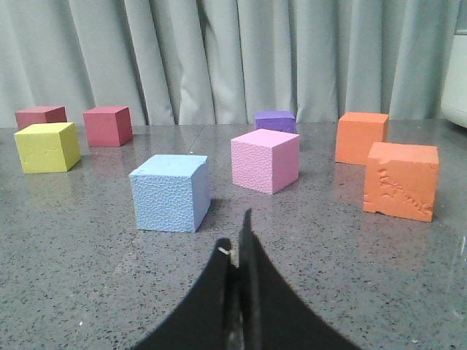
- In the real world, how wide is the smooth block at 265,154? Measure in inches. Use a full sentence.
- The true width of the smooth block at 265,154 is 3.3 in.
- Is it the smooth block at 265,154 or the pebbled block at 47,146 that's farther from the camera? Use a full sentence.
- Looking at the smooth block at 265,154 and the pebbled block at 47,146, the one further back is the pebbled block.
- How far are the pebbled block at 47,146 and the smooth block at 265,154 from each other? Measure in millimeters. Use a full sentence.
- The segment joining the pebbled block at 47,146 and the smooth block at 265,154 has a length of 312 mm.
